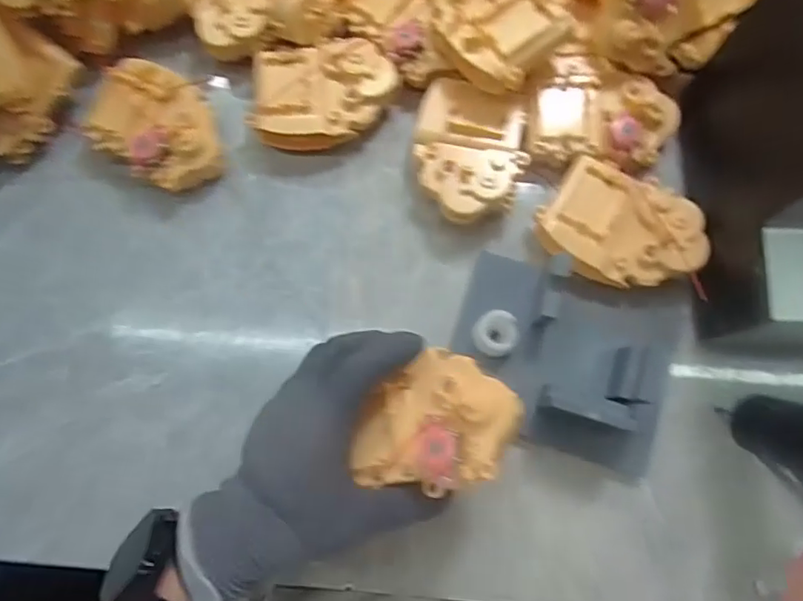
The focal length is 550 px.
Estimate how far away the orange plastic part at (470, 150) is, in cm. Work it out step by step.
Endpoints: (460, 80), (460, 223)
True span ≈ 9.7 cm
Span in the image = 223 − 80 = 143 px
Depth = focal length × true span ÷ span in the image = 550 × 9.7 ÷ 143 = 37.3 cm
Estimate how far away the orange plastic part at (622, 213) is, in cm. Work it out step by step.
Endpoints: (550, 201), (705, 265)
True span ≈ 10.7 cm
Span in the image = √((705 − 550)² + (265 − 201)²) = 168 px
Depth = focal length × true span ÷ span in the image = 550 × 10.7 ÷ 168 = 35.0 cm
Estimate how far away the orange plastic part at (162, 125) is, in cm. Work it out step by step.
Endpoints: (92, 100), (224, 166)
True span ≈ 10.3 cm
Span in the image = √((224 − 92)² + (166 − 100)²) = 148 px
Depth = focal length × true span ÷ span in the image = 550 × 10.3 ÷ 148 = 38.3 cm
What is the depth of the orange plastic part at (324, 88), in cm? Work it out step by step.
Endpoints: (253, 85), (399, 85)
True span ≈ 10.2 cm
Span in the image = 399 − 253 = 146 px
Depth = focal length × true span ÷ span in the image = 550 × 10.2 ÷ 146 = 38.4 cm
